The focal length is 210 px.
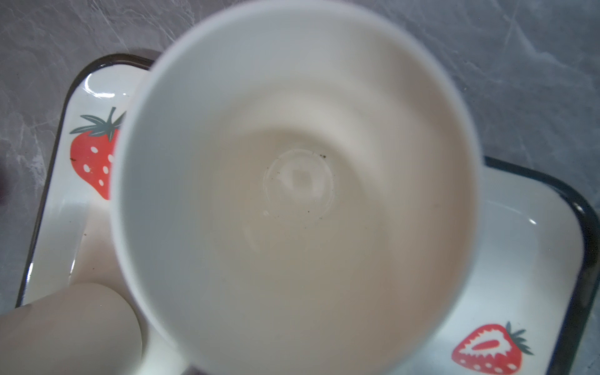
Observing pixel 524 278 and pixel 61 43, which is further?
pixel 61 43

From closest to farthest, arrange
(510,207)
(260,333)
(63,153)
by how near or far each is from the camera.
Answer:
(260,333)
(510,207)
(63,153)

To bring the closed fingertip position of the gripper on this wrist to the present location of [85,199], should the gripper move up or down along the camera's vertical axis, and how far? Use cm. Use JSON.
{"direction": "up", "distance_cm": 3.8}

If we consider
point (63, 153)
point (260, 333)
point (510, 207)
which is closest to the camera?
point (260, 333)

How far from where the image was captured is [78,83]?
0.15m

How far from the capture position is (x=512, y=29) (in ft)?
0.46

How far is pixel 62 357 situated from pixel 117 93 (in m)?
0.16

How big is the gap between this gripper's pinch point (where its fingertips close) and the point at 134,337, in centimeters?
13.6

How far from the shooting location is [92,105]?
0.16 m

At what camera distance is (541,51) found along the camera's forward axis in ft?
0.45

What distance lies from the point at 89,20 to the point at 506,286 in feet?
1.16

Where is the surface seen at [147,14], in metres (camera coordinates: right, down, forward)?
(-0.114, -0.122, 0.164)

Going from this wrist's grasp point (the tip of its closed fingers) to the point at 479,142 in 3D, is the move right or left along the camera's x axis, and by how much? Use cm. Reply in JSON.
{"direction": "right", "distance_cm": 12.6}

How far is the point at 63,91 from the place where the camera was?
6.74 inches

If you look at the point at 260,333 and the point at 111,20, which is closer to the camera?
the point at 260,333

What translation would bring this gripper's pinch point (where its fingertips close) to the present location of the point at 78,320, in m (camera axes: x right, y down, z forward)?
(-0.130, 0.029, 0.034)

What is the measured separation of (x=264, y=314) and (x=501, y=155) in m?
0.17

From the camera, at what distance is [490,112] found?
140mm

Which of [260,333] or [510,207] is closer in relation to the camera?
[260,333]

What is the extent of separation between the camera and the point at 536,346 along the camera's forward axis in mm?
129

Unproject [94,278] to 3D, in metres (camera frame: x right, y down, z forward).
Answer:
(-0.154, 0.071, 0.164)

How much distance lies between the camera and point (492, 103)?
0.460 ft

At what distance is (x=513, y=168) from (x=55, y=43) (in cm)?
34.3

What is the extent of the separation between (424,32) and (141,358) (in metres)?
0.30

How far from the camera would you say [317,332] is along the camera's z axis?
2.53 inches

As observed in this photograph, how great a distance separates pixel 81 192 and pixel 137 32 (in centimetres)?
12.5

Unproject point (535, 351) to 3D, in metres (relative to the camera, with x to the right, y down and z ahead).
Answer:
(0.148, 0.097, 0.129)
